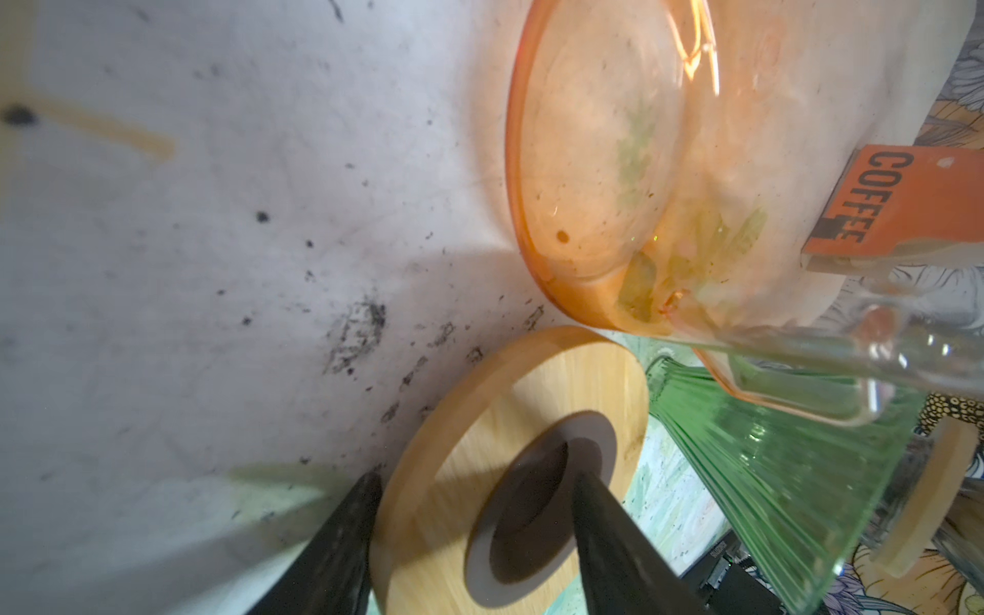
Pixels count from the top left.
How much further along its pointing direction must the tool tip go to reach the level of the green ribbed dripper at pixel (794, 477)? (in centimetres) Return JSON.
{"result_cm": 1.1}
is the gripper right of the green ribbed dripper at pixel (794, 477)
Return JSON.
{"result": false}
